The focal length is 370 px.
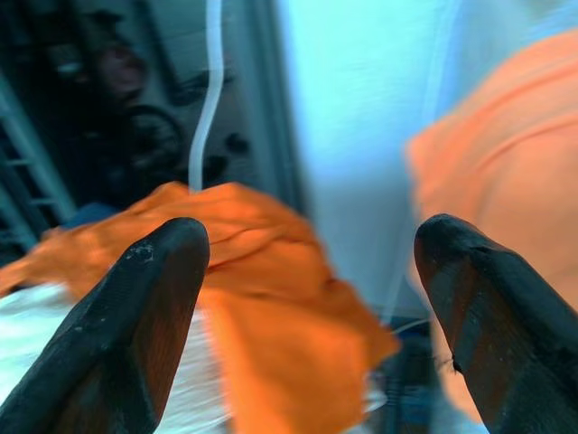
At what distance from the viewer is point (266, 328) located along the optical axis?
221mm

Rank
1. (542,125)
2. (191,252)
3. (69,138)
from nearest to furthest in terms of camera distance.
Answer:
1. (191,252)
2. (542,125)
3. (69,138)

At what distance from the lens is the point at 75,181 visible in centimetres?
100.3

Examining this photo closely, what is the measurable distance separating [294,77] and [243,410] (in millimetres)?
627

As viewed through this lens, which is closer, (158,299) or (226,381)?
(158,299)

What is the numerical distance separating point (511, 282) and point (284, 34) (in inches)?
27.12

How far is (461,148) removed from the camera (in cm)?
24.2

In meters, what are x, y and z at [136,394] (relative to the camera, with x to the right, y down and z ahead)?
(-0.027, 0.031, 0.063)

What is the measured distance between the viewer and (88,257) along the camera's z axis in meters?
0.272

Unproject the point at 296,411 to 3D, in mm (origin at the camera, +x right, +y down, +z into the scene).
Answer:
(3, 113, 213)

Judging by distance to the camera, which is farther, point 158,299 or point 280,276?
point 280,276

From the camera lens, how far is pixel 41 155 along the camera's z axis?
92.8 centimetres

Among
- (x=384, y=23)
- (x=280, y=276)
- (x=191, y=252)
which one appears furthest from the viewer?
(x=384, y=23)

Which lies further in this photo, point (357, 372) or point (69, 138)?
point (69, 138)

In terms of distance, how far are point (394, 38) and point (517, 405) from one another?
66.1 centimetres

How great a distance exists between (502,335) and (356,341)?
0.186 meters

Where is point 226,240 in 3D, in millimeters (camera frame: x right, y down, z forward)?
(-56, 20, 312)

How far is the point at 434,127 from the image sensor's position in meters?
0.274

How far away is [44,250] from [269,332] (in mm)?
201

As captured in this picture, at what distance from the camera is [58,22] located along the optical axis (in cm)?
87.5

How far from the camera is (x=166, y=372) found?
2.92 inches

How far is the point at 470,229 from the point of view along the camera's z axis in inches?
3.42

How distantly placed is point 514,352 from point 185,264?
0.068 meters
